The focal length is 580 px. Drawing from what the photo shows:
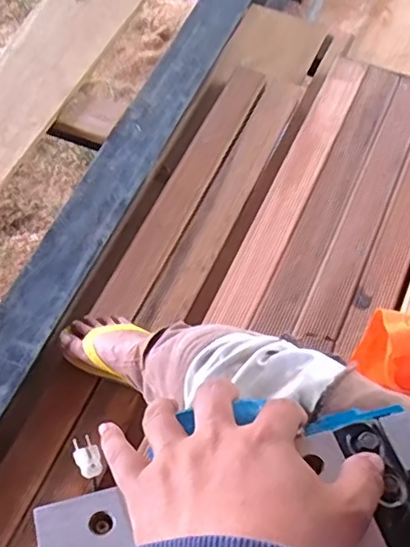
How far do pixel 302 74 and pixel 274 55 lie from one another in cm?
7.7

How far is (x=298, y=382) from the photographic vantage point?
406 mm

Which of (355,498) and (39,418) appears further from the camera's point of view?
(39,418)

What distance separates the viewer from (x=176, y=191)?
115.2cm

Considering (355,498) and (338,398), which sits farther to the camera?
(338,398)

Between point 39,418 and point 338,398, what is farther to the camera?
point 39,418

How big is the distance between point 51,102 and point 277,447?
102.0 cm

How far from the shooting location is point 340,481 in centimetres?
26.0

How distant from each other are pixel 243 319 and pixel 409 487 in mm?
657

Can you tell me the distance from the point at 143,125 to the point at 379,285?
1.711 ft

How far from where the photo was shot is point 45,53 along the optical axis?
4.053 ft

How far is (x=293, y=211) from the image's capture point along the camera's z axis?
1.106 metres

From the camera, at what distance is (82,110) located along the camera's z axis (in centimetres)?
114.7

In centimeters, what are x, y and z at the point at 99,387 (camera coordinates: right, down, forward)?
(-16.4, 18.3, 88.2)

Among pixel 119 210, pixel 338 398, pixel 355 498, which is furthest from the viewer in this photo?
pixel 119 210

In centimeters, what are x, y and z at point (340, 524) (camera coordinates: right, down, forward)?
(5.8, 10.8, 23.5)

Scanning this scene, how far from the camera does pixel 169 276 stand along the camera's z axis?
999 millimetres

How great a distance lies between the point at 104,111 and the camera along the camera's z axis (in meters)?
1.143

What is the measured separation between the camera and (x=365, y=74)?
130.2 centimetres

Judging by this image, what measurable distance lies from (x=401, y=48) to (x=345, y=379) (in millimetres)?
1260

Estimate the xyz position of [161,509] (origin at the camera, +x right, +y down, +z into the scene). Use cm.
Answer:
(-2.0, 10.9, 24.9)

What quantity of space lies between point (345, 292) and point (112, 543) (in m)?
0.795

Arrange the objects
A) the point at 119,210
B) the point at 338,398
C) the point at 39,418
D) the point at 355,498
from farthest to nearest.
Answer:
the point at 119,210, the point at 39,418, the point at 338,398, the point at 355,498
